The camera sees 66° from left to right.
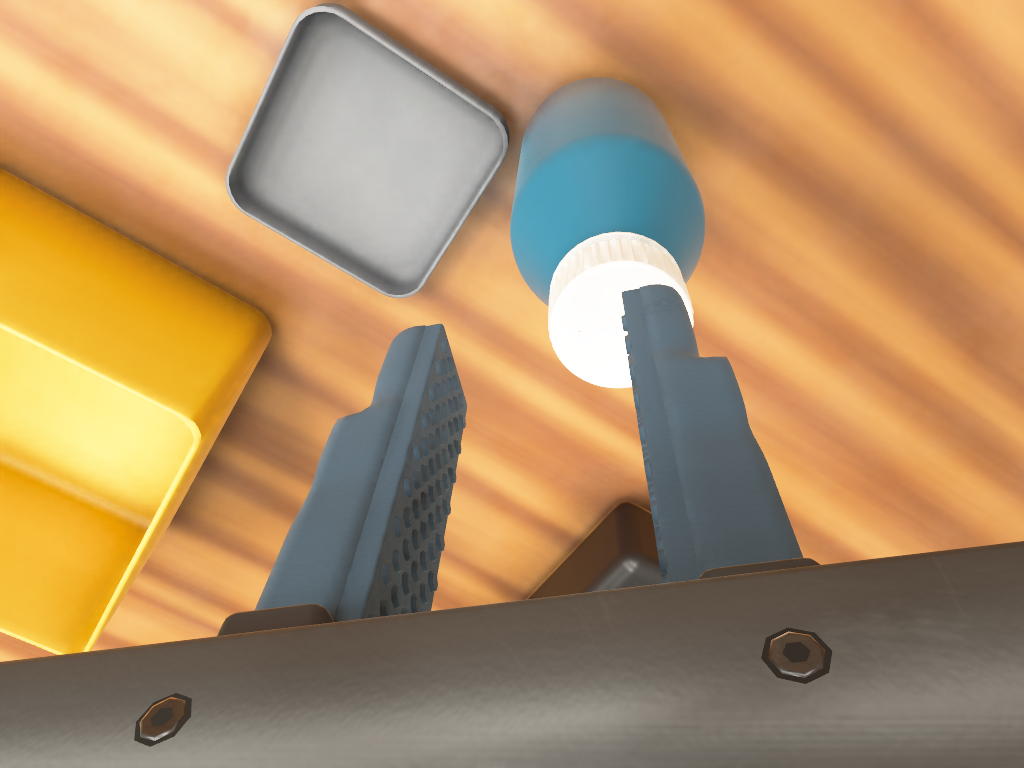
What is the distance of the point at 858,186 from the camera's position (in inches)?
13.92

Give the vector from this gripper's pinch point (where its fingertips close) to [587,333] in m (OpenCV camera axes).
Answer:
(0.014, -0.007, 0.054)

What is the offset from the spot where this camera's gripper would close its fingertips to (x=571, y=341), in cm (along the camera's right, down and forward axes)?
(1.0, -0.5, 5.6)

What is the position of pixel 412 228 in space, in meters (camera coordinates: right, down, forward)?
(-0.047, -0.074, 0.372)

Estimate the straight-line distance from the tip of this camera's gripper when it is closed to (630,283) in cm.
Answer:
5.6

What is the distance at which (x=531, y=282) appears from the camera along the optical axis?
259 millimetres

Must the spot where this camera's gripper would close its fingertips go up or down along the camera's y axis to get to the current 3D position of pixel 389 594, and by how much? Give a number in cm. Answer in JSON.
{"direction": "down", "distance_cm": 3.3}

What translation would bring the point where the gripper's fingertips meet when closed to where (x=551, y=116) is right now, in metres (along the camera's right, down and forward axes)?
(0.009, -0.095, 0.145)

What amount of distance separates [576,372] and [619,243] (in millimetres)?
36

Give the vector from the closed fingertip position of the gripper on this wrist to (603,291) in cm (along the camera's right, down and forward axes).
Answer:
(1.8, -1.7, 4.8)

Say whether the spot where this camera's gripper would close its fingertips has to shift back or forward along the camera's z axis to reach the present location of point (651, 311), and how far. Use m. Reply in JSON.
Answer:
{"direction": "back", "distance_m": 0.019}

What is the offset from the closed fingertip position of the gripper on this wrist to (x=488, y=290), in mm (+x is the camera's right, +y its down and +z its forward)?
(-17, -40, 237)

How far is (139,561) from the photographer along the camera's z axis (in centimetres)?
37.2

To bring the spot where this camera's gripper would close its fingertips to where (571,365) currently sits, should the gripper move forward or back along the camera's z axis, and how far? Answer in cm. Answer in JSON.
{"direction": "forward", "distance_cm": 5.9}

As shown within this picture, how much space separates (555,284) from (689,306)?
0.04 m

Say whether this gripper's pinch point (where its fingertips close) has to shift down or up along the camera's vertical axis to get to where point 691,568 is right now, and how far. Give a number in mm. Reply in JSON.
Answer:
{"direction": "down", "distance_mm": 26}

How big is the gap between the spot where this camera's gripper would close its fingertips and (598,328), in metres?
0.06

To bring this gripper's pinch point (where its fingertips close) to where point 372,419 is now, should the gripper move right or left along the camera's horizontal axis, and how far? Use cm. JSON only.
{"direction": "left", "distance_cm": 2.7}

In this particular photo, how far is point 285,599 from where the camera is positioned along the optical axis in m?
0.09

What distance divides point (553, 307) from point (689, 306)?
3.5 cm
